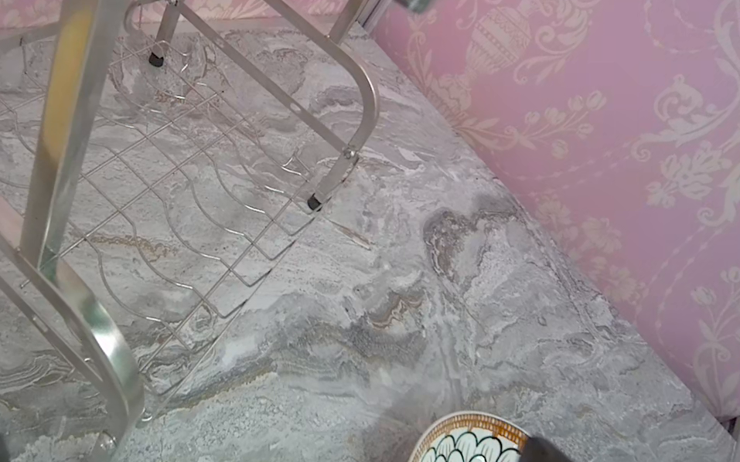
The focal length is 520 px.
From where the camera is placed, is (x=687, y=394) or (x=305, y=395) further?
(x=687, y=394)

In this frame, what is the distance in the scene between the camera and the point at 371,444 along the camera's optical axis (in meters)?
0.43

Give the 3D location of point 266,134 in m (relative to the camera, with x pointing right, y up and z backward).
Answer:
(-0.118, 0.101, -0.564)

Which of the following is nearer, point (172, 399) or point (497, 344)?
point (172, 399)

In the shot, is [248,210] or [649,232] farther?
[649,232]

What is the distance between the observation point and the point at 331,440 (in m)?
0.41

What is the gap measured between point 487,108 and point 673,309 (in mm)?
342

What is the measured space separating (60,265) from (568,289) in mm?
639

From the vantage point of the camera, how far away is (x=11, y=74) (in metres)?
0.41

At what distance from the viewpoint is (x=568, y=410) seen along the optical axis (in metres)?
0.59

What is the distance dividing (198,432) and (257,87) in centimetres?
38.2

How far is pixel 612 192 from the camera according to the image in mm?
781

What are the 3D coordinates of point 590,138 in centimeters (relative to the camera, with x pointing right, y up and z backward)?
(28.7, 12.3, -77.5)

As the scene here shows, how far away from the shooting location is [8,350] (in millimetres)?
304

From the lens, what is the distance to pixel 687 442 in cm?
67.2

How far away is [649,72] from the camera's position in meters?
0.71

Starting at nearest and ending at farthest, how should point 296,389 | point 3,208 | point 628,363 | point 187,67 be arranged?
point 3,208 → point 296,389 → point 187,67 → point 628,363

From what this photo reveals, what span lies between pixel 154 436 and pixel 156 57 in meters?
0.36

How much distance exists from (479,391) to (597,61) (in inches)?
17.72

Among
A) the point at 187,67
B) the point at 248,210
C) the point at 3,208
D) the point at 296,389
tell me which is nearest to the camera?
the point at 3,208

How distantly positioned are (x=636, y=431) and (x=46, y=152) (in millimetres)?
641

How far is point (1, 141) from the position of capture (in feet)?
1.22

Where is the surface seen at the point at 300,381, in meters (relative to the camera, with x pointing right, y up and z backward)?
(-0.059, -0.109, -0.424)
